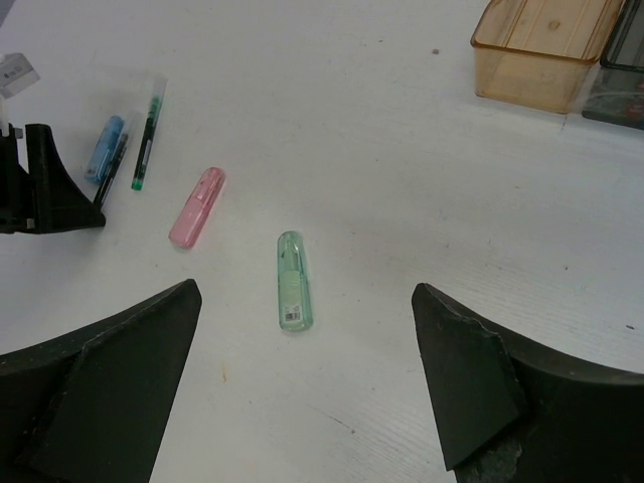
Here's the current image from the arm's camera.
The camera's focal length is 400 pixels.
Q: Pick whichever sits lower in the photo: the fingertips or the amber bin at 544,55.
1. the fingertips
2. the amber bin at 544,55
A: 1
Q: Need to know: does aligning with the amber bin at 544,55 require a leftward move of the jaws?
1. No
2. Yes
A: 1
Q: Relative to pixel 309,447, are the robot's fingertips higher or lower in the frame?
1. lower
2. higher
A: 2
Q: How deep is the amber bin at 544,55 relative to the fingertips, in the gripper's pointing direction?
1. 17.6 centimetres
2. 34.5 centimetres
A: 1
